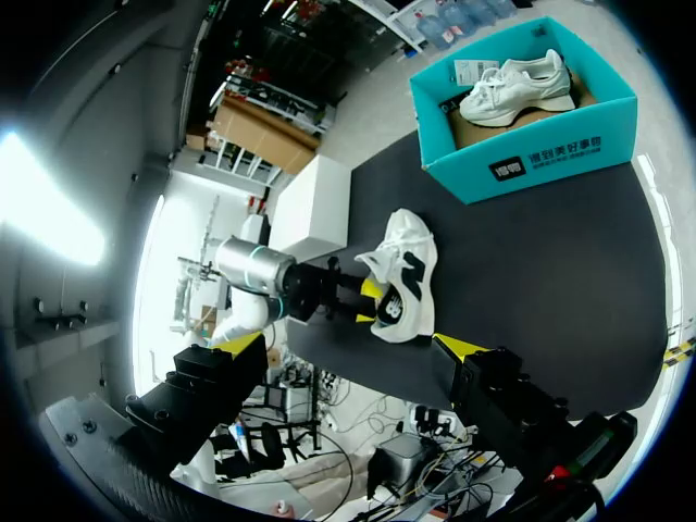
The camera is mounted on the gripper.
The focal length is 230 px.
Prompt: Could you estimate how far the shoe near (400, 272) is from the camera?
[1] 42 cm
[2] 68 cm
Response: 1

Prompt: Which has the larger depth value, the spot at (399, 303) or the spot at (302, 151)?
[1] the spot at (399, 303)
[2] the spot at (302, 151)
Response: 2

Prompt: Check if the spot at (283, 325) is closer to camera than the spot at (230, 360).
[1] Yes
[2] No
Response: 2

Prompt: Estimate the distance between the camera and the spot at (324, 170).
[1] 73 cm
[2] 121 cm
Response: 1

